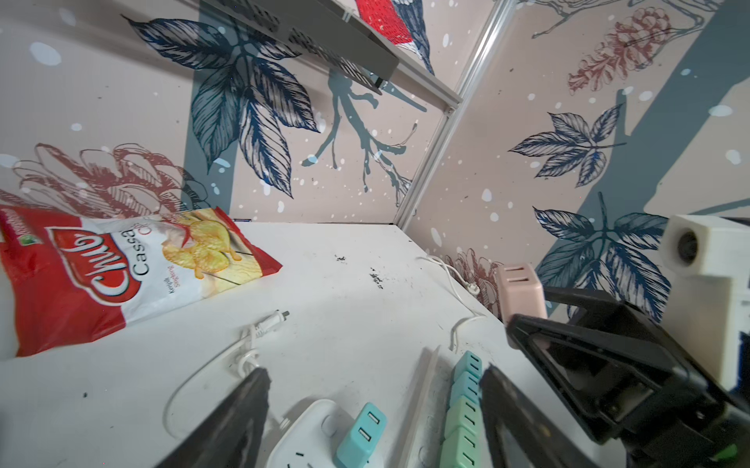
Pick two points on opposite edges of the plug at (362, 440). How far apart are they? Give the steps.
Actual span: about 2.7 cm
Endpoints: (348, 431), (374, 448)
Span in the image = sqrt((374 - 348)^2 + (448 - 431)^2) = 31 px
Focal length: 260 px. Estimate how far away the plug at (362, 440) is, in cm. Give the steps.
Distance from the camera = focal length * actual span / span in the image = 260 * 2.7 / 31 = 22.6 cm
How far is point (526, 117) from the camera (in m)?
0.670
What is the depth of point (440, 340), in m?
0.515
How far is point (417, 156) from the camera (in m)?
0.859
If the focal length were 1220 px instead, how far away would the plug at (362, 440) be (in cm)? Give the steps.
Distance from the camera = focal length * actual span / span in the image = 1220 * 2.7 / 31 = 106.3 cm
